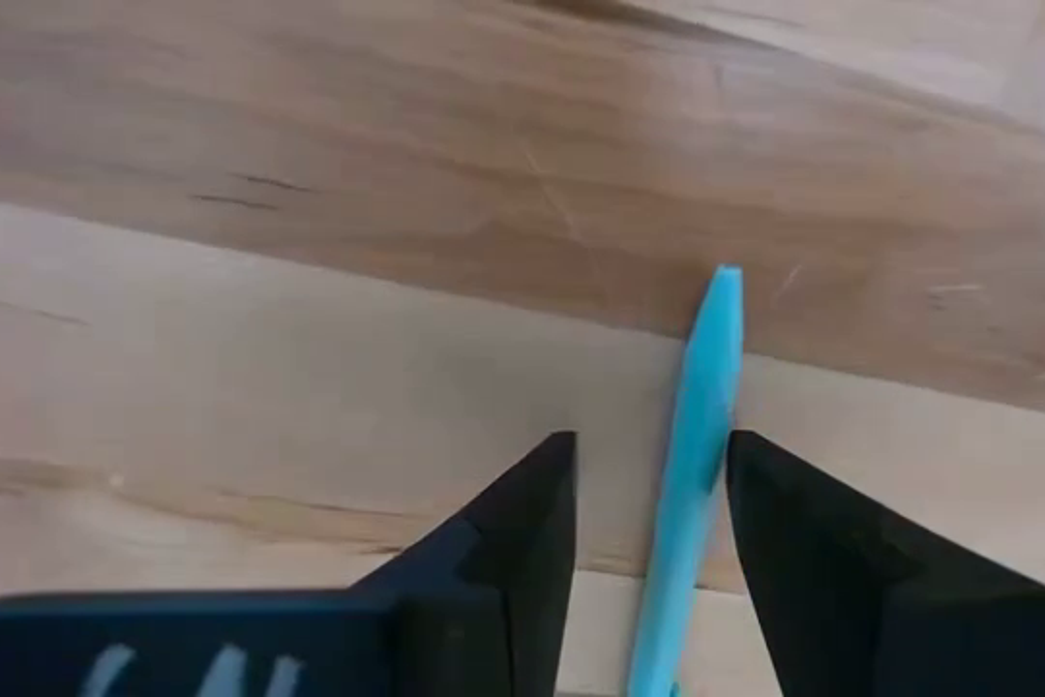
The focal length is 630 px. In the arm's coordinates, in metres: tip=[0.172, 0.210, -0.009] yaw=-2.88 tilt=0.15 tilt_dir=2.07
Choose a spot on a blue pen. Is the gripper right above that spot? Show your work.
Blue pen: pixel (715, 345)
Where the gripper would land: (653, 416)
Error right in the picture ~ 0.009 m
Error up in the picture ~ 0.017 m
Picture right, in the arm's axes = (cos(yaw), sin(yaw)) = (cos(-2.88), sin(-2.88)) = (-0.966, -0.259)
Picture up, in the arm's axes = (-sin(yaw), cos(yaw)) = (0.259, -0.966)
Move = error right * picture right + error up * picture up = 0.009 * (-0.966, -0.259) + 0.017 * (0.259, -0.966) = (-0.004, -0.019) m
New position = tip + move = (0.172, 0.210) + (-0.004, -0.019) = (0.168, 0.191) m
Length of the move = sqrt((-0.004)**2 + (-0.019)**2) = 0.019 m
Lined up (within 0.02 m)? 0.019 < 0.02, so yes
